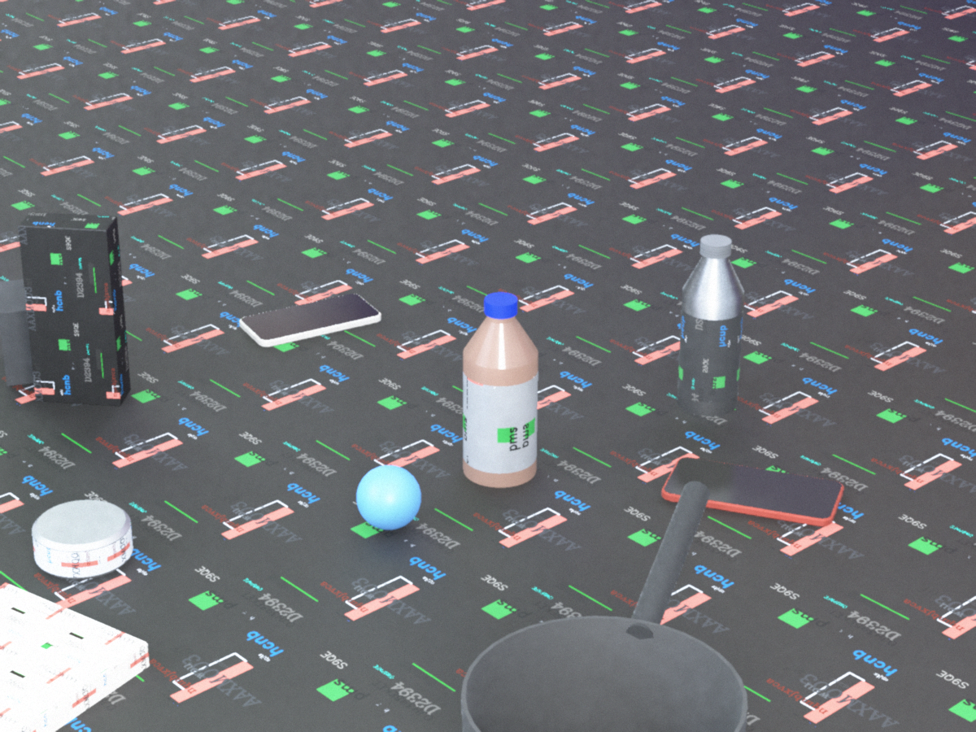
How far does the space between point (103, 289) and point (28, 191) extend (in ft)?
2.050

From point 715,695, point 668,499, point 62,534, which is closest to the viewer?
point 715,695

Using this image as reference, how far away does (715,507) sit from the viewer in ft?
6.370

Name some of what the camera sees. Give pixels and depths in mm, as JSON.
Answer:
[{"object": "can", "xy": [82, 539], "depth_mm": 1824}, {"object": "bottle", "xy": [711, 333], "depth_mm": 2068}]

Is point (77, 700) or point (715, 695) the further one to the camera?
point (77, 700)

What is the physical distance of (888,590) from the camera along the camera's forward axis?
1.822 meters

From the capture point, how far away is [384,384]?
216.8cm

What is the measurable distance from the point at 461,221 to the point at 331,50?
69.4 centimetres

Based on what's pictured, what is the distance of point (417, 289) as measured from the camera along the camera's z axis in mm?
2379

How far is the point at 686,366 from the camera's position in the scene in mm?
2098

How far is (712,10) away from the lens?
3342 mm

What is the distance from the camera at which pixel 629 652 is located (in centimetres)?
158.0

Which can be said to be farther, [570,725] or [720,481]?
[720,481]

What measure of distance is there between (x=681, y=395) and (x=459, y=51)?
1.169 m

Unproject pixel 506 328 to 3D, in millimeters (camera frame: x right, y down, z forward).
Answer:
(17, -34, 1927)

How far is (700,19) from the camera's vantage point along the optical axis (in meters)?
3.300

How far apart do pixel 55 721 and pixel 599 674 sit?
420 millimetres

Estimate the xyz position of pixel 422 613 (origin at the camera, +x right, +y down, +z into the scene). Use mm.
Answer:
(-55, 208, 1786)
